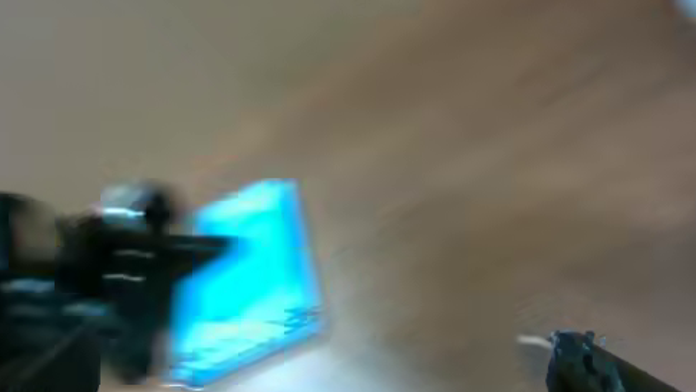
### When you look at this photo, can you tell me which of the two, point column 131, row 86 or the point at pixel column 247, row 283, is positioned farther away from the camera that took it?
point column 131, row 86

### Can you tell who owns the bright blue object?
No, the photo can't show that.

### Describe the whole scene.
The photo is very blurry and shows a mostly empty brown and greyish surface. A bright blue, roughly four-sided object lies on the left, partly behind a dark mechanical part. Another dark part pokes in at the lower right, and a small pale patch shows in the top right corner.

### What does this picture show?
It is a blurry view of a bright blue, flat-looking object on a brownish surface, with dark gripper parts at the edges.

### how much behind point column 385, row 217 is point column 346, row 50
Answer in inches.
4.4

